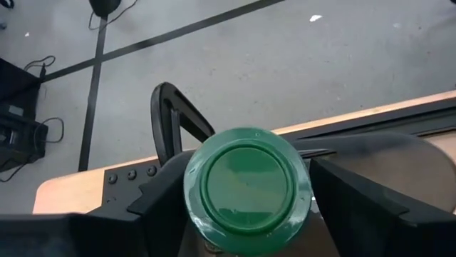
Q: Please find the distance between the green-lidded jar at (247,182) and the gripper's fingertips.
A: Around 0.028 m to the green-lidded jar at (247,182).
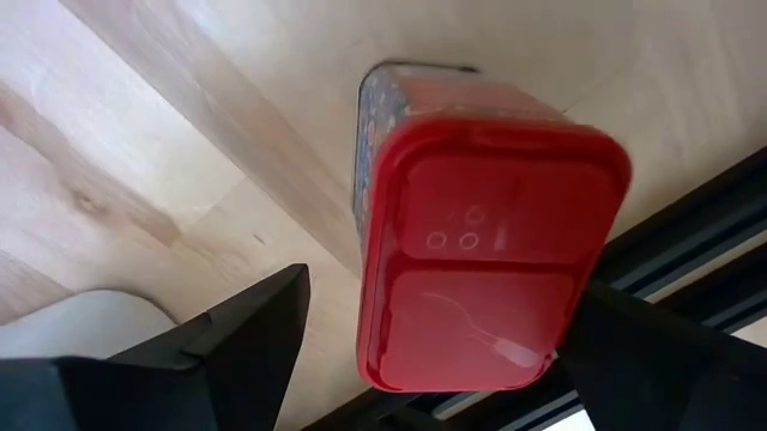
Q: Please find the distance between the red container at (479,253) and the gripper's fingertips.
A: Around 0.040 m to the red container at (479,253).
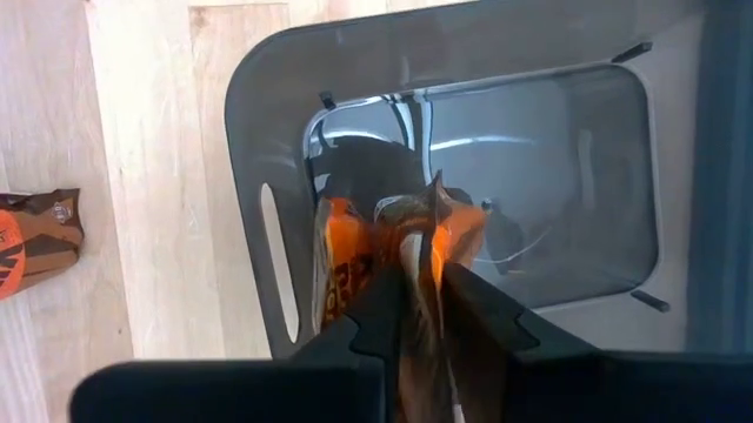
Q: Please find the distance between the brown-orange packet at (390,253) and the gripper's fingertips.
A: Around 0.012 m to the brown-orange packet at (390,253).
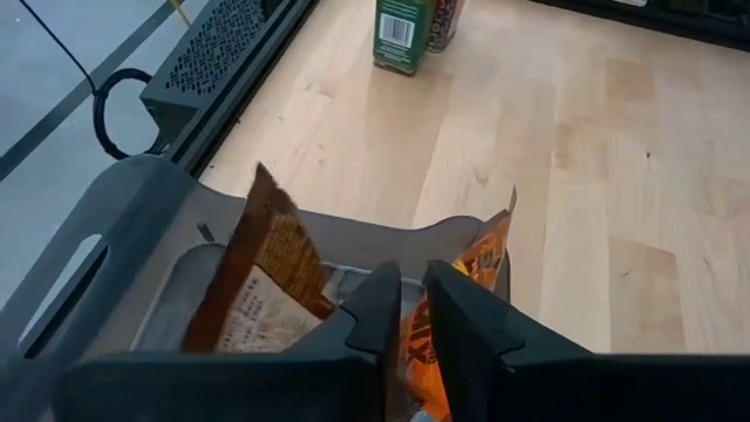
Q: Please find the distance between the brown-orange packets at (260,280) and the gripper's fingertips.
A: Around 0.060 m to the brown-orange packets at (260,280).
